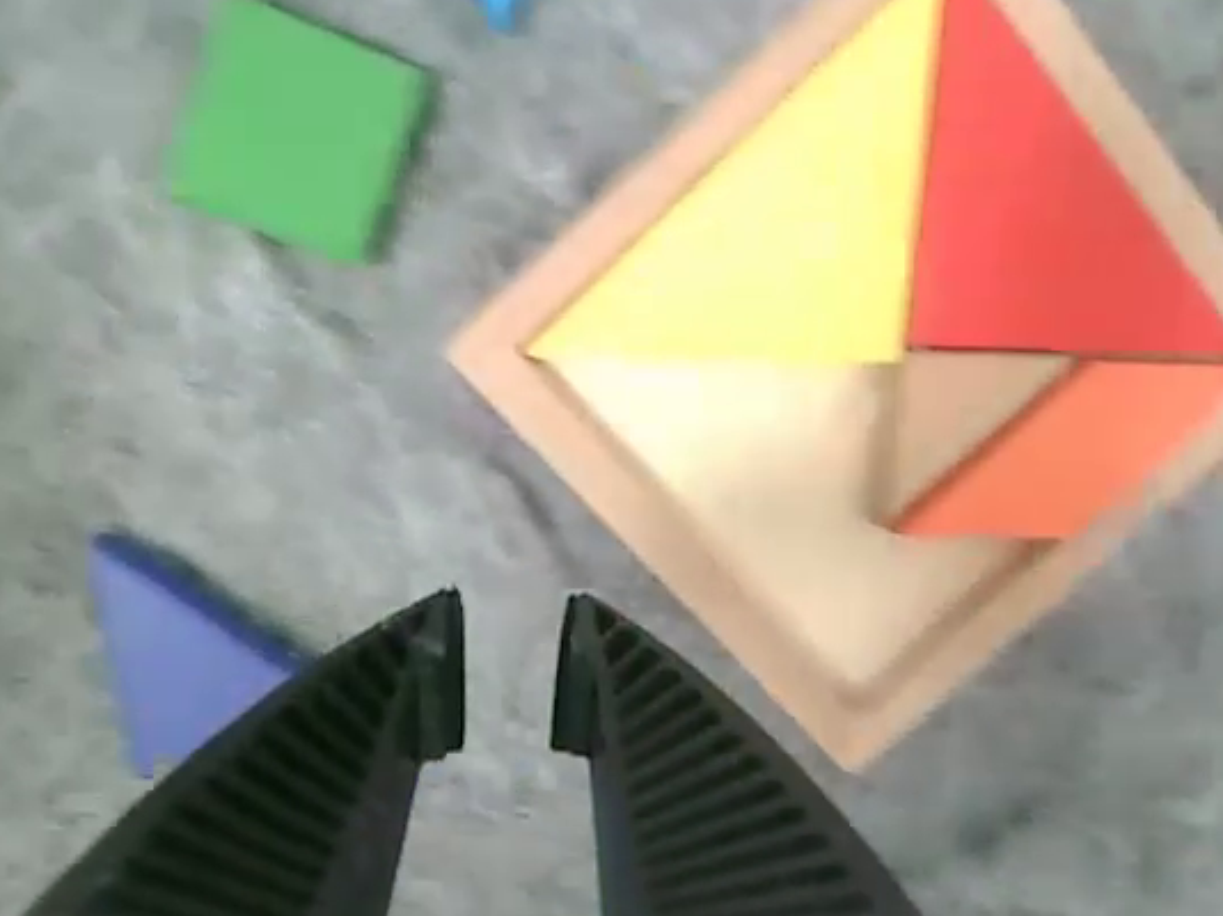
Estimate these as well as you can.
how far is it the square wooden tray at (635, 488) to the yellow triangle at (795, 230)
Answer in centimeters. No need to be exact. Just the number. 5
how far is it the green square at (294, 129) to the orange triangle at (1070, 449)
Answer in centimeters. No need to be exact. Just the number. 15
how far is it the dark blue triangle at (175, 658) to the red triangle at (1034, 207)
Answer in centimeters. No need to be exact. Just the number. 18
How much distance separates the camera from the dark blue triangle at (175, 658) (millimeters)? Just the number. 194
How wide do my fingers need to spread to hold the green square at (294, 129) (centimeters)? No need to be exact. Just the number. 4
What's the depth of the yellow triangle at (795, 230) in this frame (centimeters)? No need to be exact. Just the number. 18
